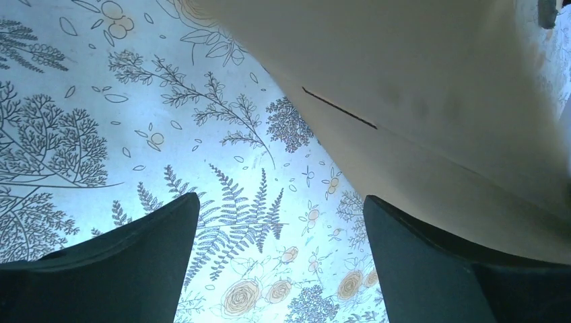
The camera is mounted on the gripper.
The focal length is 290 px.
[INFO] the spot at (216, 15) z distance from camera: 17.9 cm
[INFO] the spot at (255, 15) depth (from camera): 19.2 cm
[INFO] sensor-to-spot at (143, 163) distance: 18.0 cm
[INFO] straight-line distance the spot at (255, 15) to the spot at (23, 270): 18.6 cm
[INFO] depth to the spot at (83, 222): 17.1 cm
